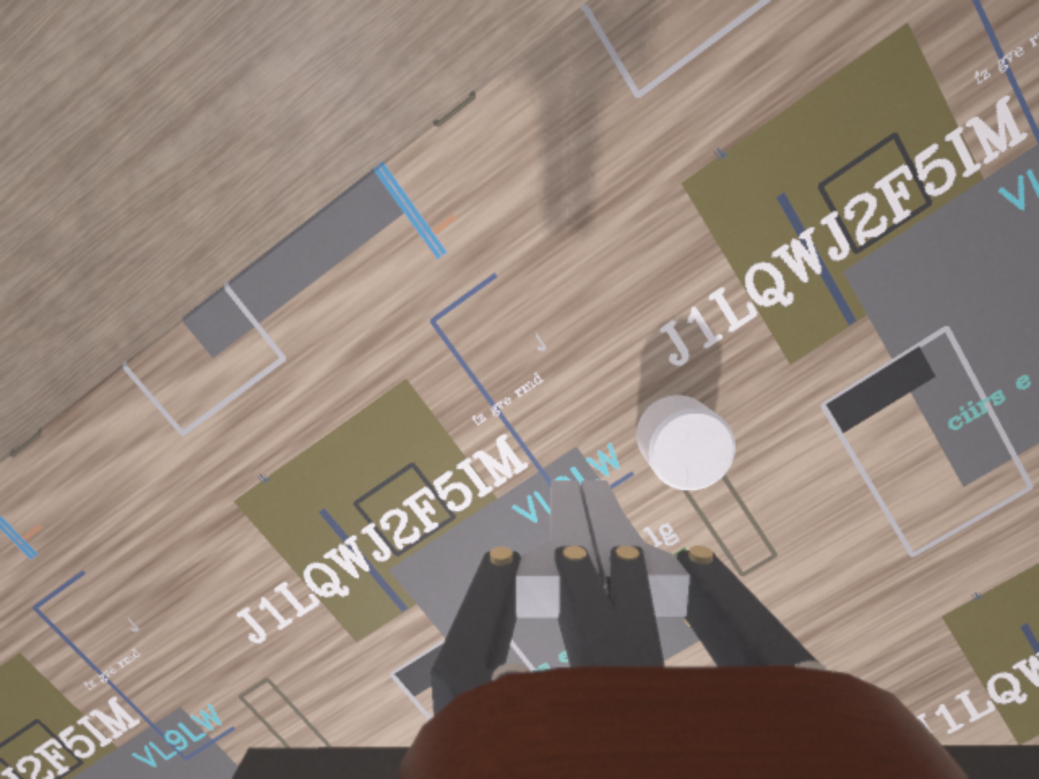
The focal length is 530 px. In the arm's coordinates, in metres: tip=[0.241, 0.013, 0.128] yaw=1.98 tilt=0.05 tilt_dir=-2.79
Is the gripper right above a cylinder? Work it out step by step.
Cylinder: pixel (685, 442)
Spot straight below the gripper: (562, 434)
Error right in the image ≈ 0.041 m
Error up in the image ≈ 0.004 m
Image right, in the arm's axes = (cos(yaw), sin(yaw)) = (cos(1.98), sin(1.98)) = (-0.398, 0.917)
Image up, in the arm's axes = (-sin(yaw), cos(yaw)) = (-0.917, -0.398)
Move = error right * image right + error up * image up = 0.041 * (-0.398, 0.917) + 0.004 * (-0.917, -0.398) = (-0.020, 0.036) m
New position = tip + move = (0.241, 0.013) + (-0.020, 0.036) = (0.221, 0.049) m
Length of the move = sqrt((-0.020)^2 + 0.036^2) = 0.041 m
Lined up (within 0.02 m)? 0.041 >= 0.02, so no
